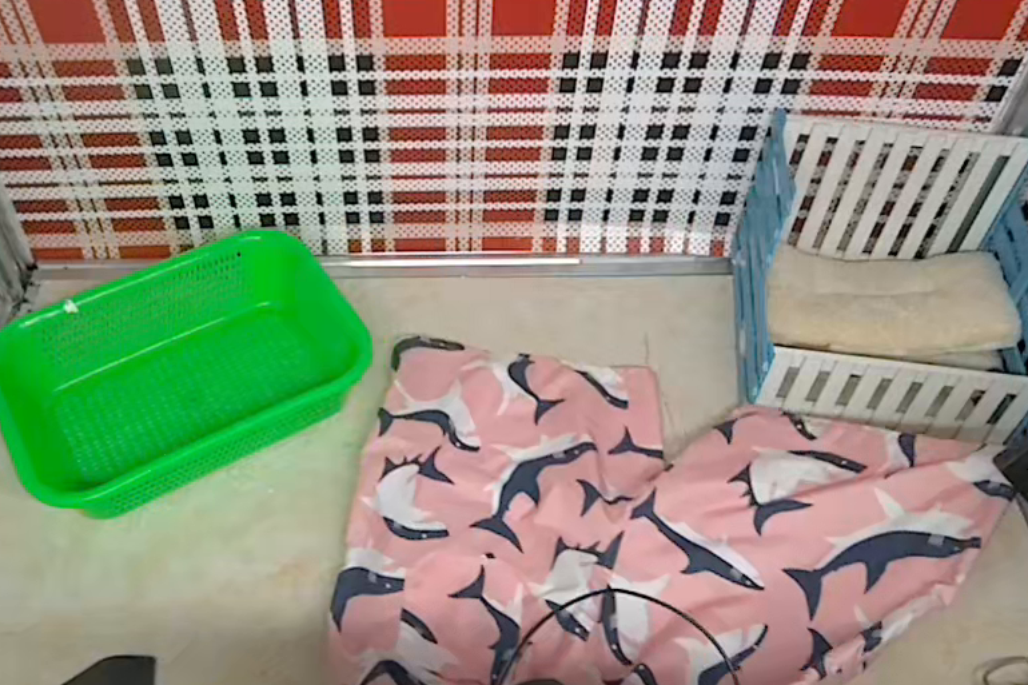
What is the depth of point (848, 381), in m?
1.028
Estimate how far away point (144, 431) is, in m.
1.076
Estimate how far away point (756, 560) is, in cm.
92.5
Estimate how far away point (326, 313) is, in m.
1.097
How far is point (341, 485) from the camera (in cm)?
102.0
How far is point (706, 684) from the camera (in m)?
0.847
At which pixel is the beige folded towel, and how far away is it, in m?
(849, 307), 1.100 m
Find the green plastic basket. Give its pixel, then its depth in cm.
(134, 393), 111.0 cm
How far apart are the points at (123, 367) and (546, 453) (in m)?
0.496
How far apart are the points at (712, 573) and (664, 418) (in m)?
0.206
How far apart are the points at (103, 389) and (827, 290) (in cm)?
85.6
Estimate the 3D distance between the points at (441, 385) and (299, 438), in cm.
16.8
